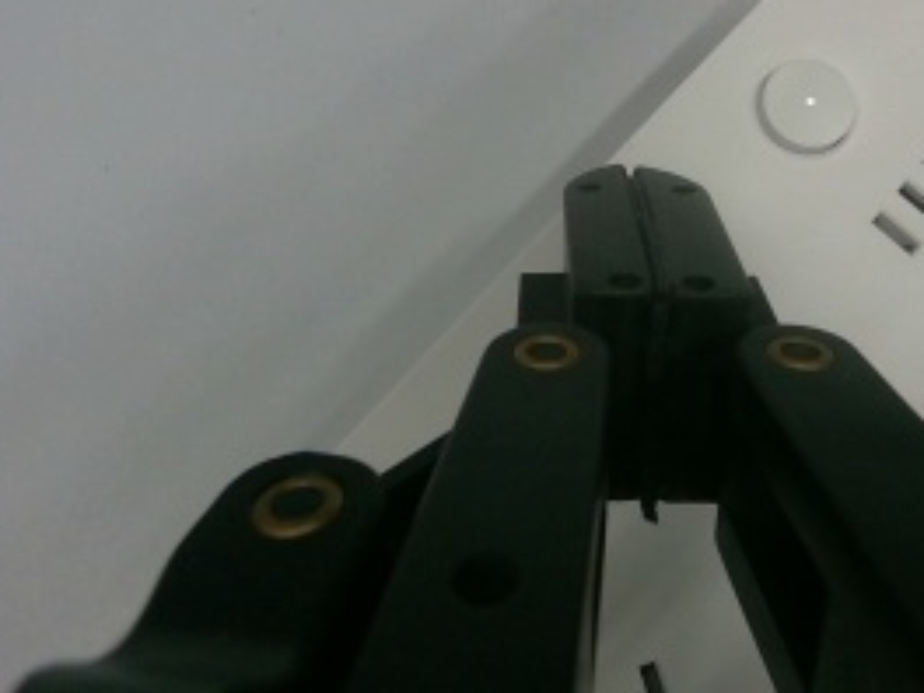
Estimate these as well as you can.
Where along the depth axis is the round button @ (806,99), counting from the camera? [inches] Roughly is fine.
5
